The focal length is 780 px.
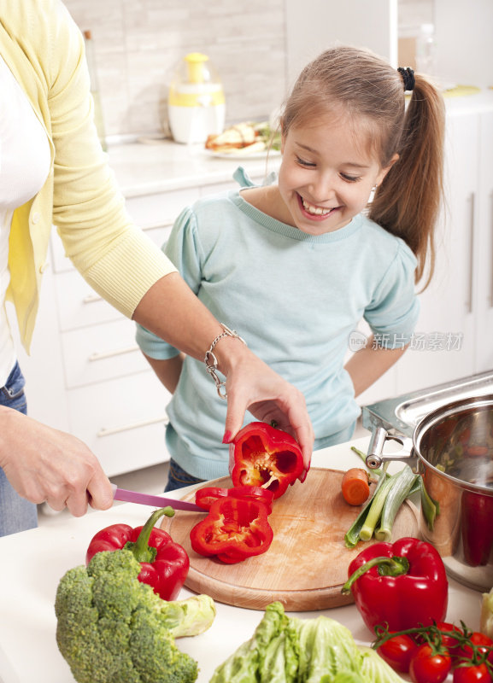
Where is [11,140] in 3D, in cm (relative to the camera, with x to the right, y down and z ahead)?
(-33, -28, 109)

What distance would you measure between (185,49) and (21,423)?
239cm

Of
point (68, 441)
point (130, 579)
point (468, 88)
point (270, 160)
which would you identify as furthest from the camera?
point (468, 88)

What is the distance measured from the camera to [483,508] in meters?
0.82

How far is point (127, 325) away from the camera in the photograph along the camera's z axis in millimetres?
2479

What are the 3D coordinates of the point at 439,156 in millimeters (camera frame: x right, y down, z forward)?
(356, -341, 1438)

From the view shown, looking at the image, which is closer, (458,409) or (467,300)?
(458,409)

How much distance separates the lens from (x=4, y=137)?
109 centimetres

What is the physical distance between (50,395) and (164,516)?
4.78ft

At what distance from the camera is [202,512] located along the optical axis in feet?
3.52

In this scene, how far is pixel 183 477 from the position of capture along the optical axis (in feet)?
4.90

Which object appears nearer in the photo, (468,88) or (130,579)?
(130,579)

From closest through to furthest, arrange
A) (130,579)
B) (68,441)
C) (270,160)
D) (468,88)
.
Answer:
(130,579) < (68,441) < (270,160) < (468,88)

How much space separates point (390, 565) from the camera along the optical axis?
0.82 m

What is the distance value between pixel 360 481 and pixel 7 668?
502mm

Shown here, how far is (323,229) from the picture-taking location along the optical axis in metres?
1.32

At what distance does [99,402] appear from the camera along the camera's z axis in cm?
253

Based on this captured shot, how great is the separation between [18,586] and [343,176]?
77 centimetres

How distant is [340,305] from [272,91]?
78.4 inches

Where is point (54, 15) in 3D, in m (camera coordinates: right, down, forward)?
(-0.28, -0.47, 1.12)

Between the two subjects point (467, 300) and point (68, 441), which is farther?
point (467, 300)

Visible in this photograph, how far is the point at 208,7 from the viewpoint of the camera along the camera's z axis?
116 inches

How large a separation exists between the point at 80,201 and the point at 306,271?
415 mm
